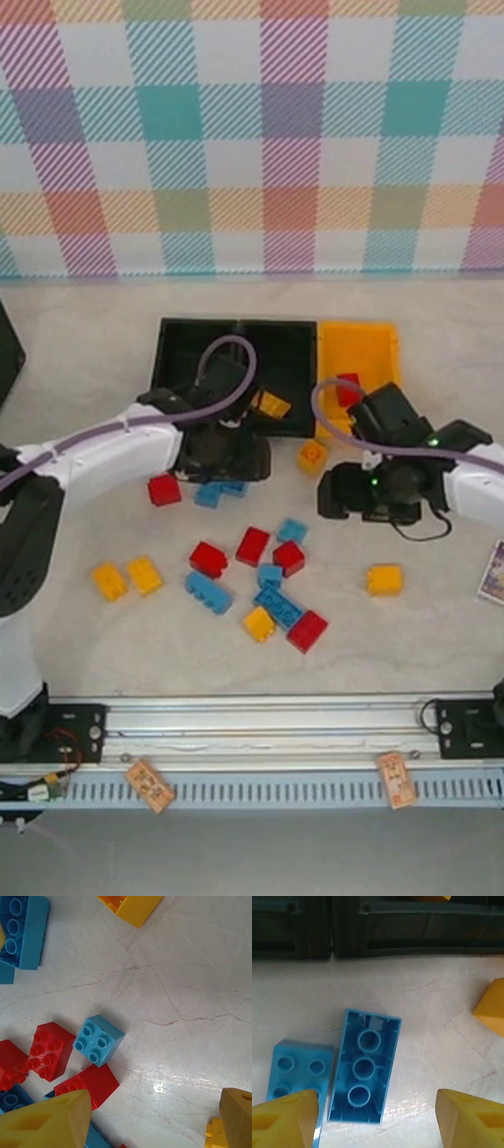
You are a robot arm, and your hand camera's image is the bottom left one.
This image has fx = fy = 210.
* **the red lego at column 50, row 1051 width:** 0.035 metres.
* **the red lego at column 50, row 1051 overall length:** 0.052 metres.
